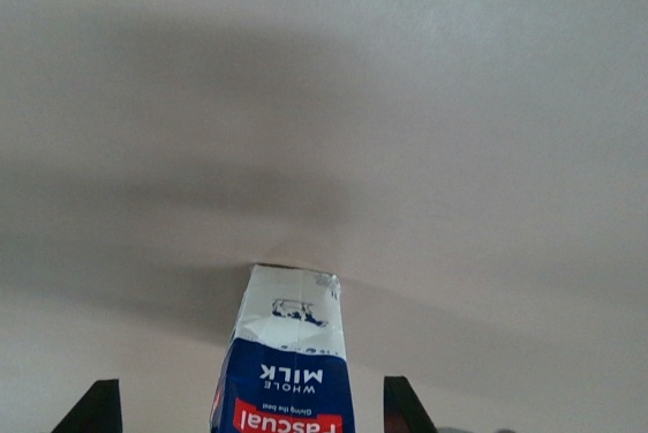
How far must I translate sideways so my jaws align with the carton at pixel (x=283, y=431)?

1.2 centimetres to the right.

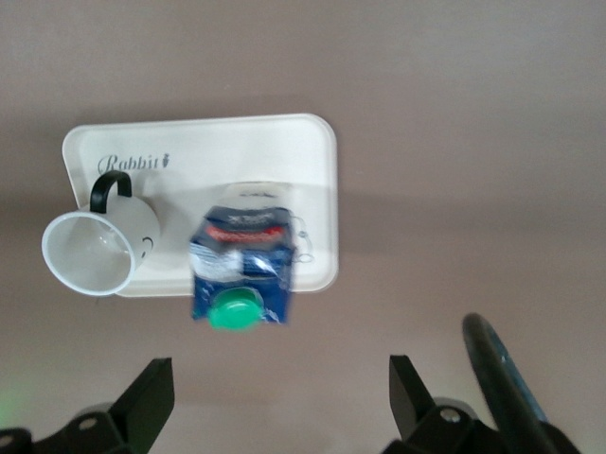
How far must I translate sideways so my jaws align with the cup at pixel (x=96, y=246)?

23.8 centimetres to the left.

